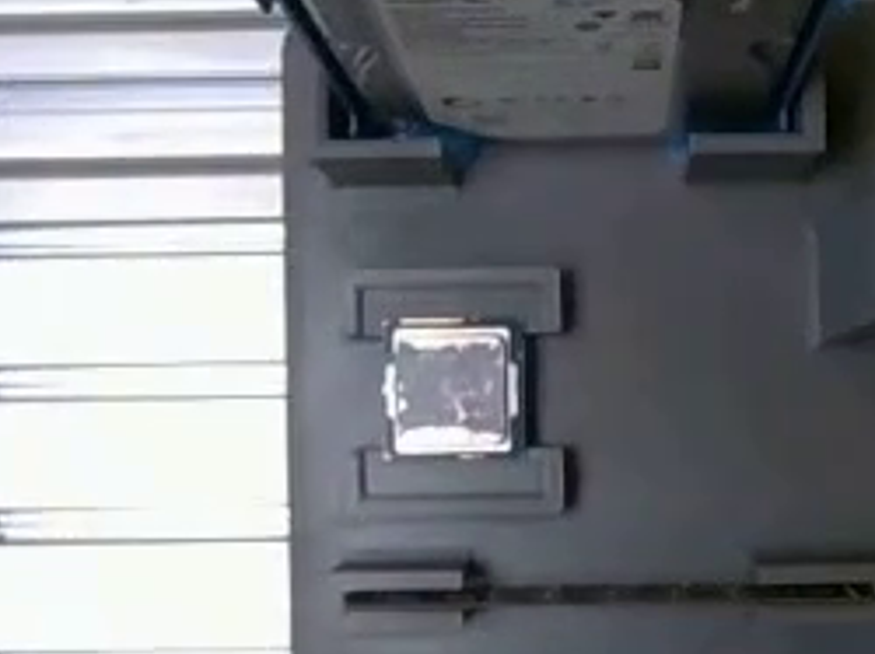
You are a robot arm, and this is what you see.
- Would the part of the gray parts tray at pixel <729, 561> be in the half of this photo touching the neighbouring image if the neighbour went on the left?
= no
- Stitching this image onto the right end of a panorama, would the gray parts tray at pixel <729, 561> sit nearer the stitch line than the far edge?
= no
